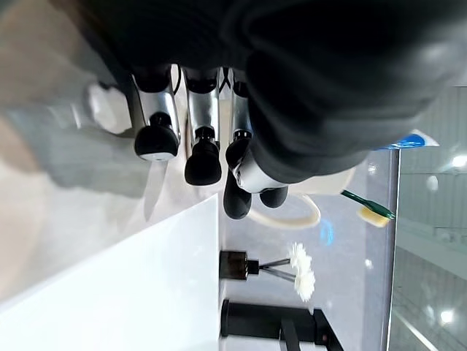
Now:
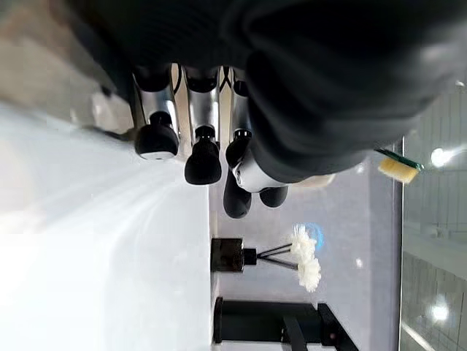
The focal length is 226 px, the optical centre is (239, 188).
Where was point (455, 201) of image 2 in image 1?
[444, 220]
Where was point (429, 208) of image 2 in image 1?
[419, 226]
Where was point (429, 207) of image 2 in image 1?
[419, 225]
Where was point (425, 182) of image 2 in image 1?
[416, 202]
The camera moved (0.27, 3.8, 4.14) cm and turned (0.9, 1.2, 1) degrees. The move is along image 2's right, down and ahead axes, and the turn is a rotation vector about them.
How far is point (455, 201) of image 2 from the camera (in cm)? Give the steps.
In image 1: (444, 220)
Lens distortion: small
Corrected for the turn = (444, 220) rotated by (-0.9, -1.2, -1) degrees = (437, 220)
Disparity in y = 220 − 201 = 19 px
Pixels from centre = 220 − 188 = 32 px
Depth = (focal length × move down − pixels from centre × move ahead) ÷ disparity = (226 × 3.8 − 32 × 4.14) ÷ 19 = (858.8 − 132.48) ÷ 19 = 726.32 ÷ 19 = 38.2 cm
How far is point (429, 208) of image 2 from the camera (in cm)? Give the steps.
In image 1: (419, 226)
Lens distortion: small
Corrected for the turn = (419, 226) rotated by (-0.9, -1.2, -1) degrees = (413, 226)
Disparity in y = 226 − 208 = 18 px
Pixels from centre = 226 − 188 = 38 px
Depth = (focal length × move down − pixels from centre × move ahead) ÷ disparity = (226 × 3.8 − 38 × 4.14) ÷ 18 = (858.8 − 157.32) ÷ 18 = 701.48 ÷ 18 = 39.0 cm
